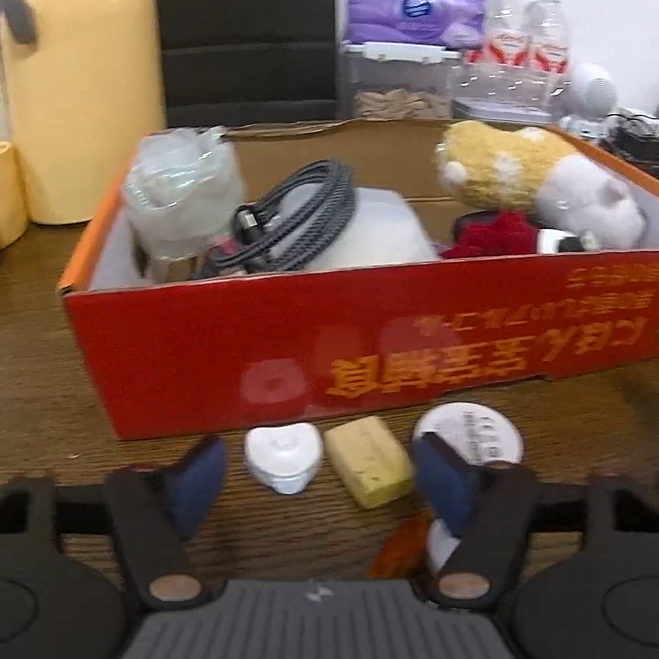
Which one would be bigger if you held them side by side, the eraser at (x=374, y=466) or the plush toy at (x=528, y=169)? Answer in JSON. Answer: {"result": "plush toy"}
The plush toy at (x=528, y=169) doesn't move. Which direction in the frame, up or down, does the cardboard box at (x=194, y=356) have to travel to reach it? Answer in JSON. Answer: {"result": "up"}
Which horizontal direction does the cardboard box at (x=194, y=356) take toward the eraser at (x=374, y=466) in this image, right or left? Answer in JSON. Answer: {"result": "right"}
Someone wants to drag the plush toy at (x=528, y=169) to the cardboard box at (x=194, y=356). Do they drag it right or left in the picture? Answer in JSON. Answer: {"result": "left"}
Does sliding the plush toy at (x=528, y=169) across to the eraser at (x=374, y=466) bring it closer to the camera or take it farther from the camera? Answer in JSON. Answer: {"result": "closer"}
